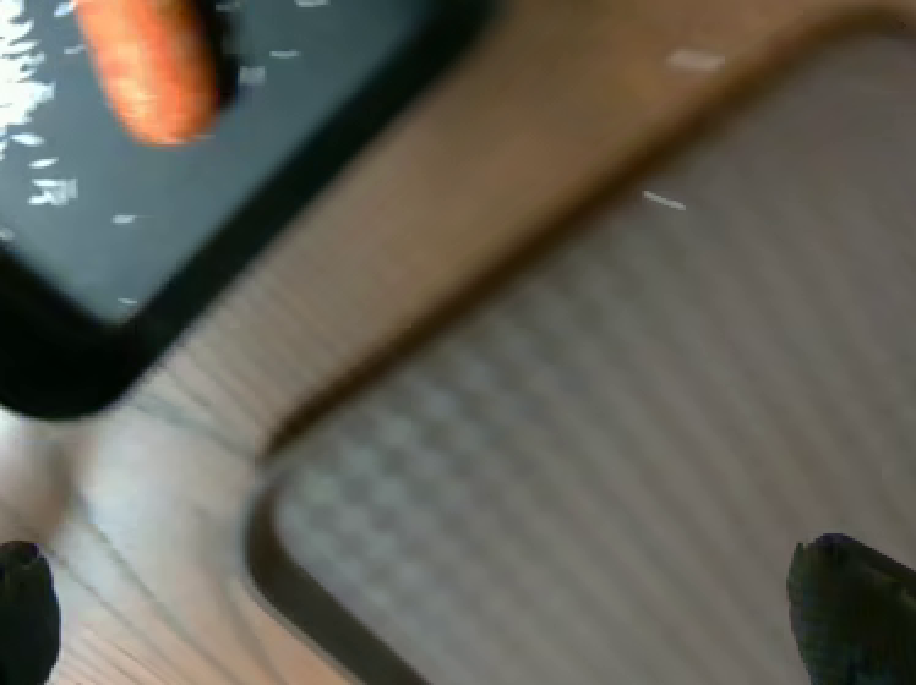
**Question:** vertical gripper-frame offset to the orange carrot stick? No need to be exact. Reply in plain English.
**Answer:** In the eye-in-hand camera, the up/down gap between the gripper's aim and the orange carrot stick is 4 cm up.

**Question:** Measured only along the gripper's pointing direction, how far away from the fingertips is the black tray at pixel (50, 314)? No need to be exact. Reply in plain English.
**Answer:** Counting only the direction the gripper points, the black tray at pixel (50, 314) is ahead of the jaw tips by 15 cm.

**Question:** please estimate depth for the orange carrot stick
No need to be exact. Reply in plain English.
**Answer:** The distance from the camera to the orange carrot stick is 21 cm.

**Question:** What lateral offset separates the orange carrot stick from the gripper's fingertips? No need to be exact. Reply in plain English.
**Answer:** Relative to the jaws, the side-to-side position of the orange carrot stick is 7 cm left.

**Question:** Is the black tray at pixel (50, 314) left or right of the robot hand? Reply in plain English.
**Answer:** To line up with the black tray at pixel (50, 314), the gripper must shift left.

